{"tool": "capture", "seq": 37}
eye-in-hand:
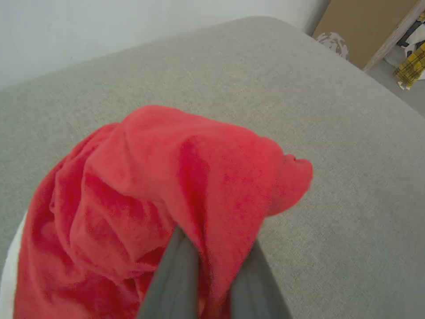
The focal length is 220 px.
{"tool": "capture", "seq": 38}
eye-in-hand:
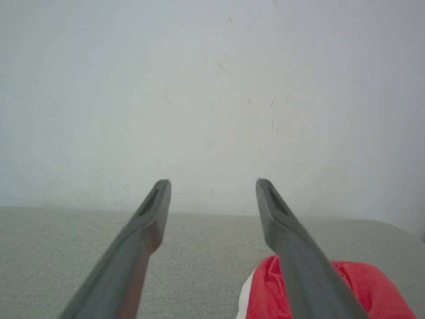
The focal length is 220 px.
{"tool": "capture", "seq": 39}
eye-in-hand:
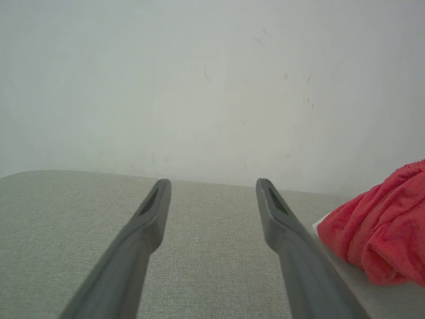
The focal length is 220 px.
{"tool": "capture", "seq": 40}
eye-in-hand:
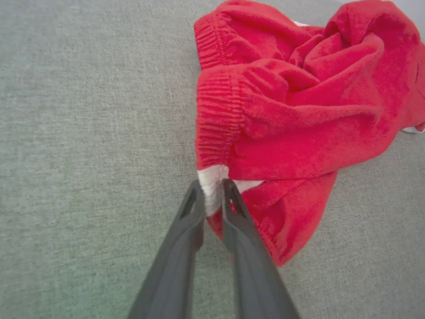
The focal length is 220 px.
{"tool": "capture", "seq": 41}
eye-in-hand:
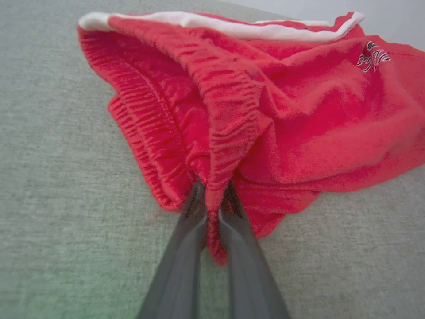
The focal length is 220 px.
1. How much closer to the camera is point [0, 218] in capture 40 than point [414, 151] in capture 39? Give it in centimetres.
56 centimeters.
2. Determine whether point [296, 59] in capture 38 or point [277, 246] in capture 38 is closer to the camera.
Point [277, 246] in capture 38.
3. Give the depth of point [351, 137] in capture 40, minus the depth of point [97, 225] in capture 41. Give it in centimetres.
4 centimeters.
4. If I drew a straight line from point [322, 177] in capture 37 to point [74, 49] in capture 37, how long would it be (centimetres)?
47 centimeters.
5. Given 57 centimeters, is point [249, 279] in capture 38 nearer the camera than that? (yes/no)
Yes.
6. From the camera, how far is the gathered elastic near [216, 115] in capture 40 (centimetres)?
9 centimeters.
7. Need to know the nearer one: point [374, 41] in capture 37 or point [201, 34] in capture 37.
Point [201, 34] in capture 37.
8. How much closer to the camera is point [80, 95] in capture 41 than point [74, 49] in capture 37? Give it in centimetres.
28 centimeters.
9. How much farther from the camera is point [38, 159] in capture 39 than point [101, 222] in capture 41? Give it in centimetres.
51 centimeters.
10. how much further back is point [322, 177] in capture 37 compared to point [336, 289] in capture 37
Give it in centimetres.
5 centimeters.
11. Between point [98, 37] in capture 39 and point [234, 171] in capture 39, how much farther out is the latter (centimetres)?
16 centimeters.
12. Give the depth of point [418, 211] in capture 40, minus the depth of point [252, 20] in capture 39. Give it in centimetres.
-32 centimeters.
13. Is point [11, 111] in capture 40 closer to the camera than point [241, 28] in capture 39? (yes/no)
Yes.
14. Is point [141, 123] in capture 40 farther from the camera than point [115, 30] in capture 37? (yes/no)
No.
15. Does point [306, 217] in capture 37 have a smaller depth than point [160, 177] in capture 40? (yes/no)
No.
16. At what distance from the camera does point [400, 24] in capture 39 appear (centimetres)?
51 centimeters.
